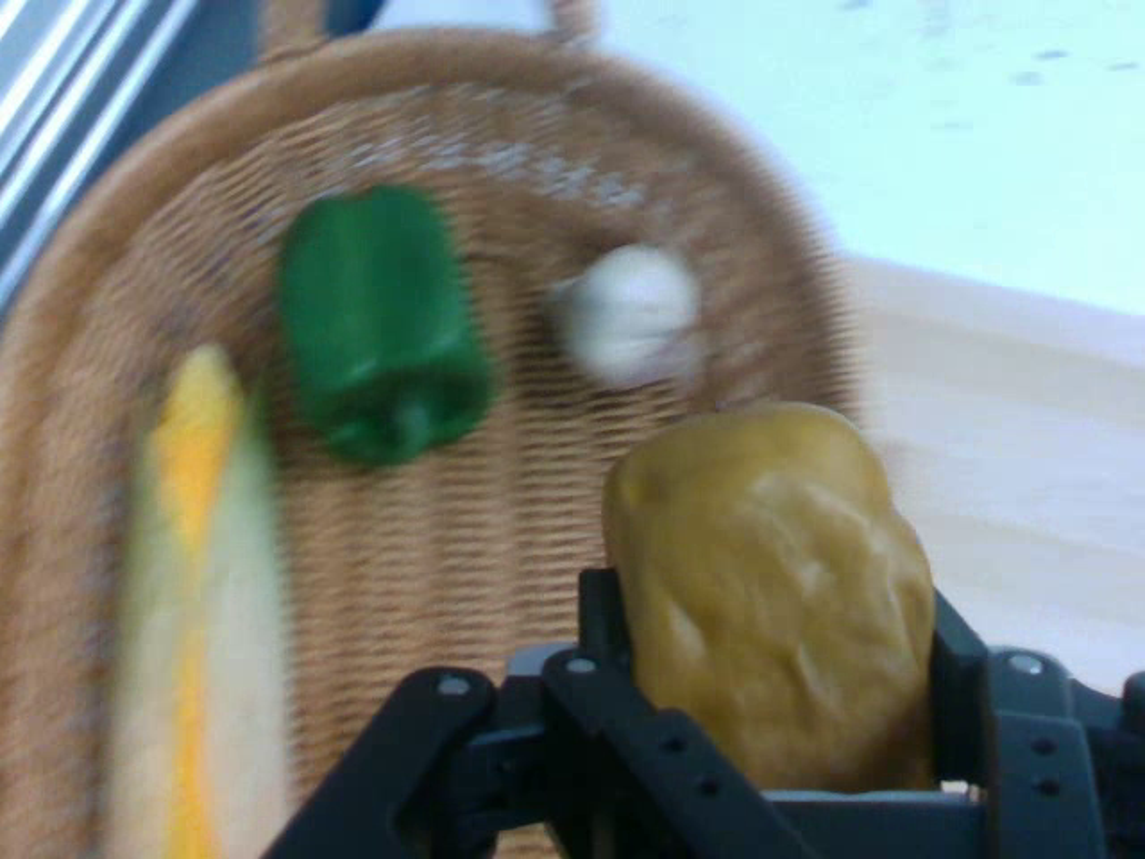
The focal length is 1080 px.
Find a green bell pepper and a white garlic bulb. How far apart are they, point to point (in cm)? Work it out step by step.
Green bell pepper: pixel (380, 326), depth ≈ 33.7 cm
White garlic bulb: pixel (627, 314), depth ≈ 35.7 cm
Gap across the image ≈ 7.8 cm
Depth gap = 35.7 − 33.7 = 2.0 cm
Distance = √(gap across the image² + depth gap²) = √(7.8² + 2.0²) = 8.1 cm
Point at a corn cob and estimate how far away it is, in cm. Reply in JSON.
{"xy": [199, 593], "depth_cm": 32.8}
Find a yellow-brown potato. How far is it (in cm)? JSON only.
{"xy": [779, 580], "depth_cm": 14.5}
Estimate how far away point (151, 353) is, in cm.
38.0
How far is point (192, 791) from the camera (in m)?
0.307
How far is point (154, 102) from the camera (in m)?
0.443
